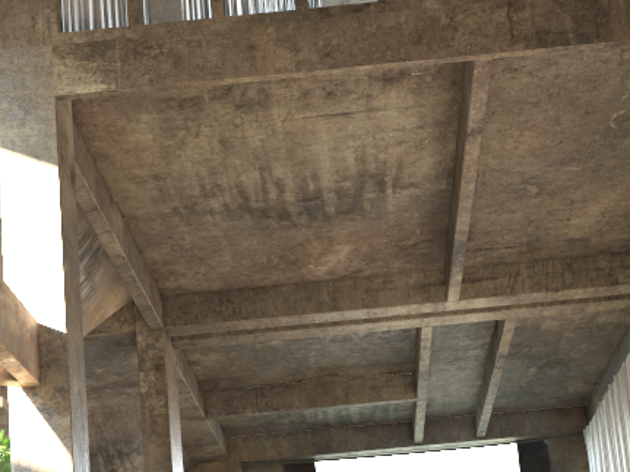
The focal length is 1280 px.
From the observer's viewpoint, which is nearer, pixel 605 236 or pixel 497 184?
pixel 497 184

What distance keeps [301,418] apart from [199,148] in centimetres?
1288

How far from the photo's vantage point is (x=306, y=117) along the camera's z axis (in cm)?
1605

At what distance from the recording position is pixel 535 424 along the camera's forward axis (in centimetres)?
2907

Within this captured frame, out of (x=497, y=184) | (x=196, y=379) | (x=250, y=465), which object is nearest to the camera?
(x=497, y=184)

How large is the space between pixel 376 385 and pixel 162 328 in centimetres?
639

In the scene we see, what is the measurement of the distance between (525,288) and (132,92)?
8684 mm

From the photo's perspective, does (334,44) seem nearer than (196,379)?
Yes

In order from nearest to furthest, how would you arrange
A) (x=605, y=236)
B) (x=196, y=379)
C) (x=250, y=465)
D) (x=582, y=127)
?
1. (x=582, y=127)
2. (x=605, y=236)
3. (x=196, y=379)
4. (x=250, y=465)

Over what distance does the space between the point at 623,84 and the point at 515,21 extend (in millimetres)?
2462

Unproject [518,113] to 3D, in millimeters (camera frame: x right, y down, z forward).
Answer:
(2482, -1453, 16358)

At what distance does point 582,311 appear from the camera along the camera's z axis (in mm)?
21588

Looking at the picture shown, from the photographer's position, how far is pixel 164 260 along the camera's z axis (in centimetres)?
1968

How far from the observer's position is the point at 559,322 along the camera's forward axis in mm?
23674

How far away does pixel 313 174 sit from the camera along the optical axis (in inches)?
687

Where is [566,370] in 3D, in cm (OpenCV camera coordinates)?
(519, 271, 2652)

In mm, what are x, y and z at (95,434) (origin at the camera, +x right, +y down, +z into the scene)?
(-4284, 3807, 24960)

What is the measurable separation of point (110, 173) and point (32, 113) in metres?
3.05

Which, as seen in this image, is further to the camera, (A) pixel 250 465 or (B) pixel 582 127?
(A) pixel 250 465

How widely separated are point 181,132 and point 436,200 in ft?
13.4

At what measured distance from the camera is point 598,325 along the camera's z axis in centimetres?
2400

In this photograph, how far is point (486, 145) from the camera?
1706 cm

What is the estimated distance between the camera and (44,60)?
14.2 meters
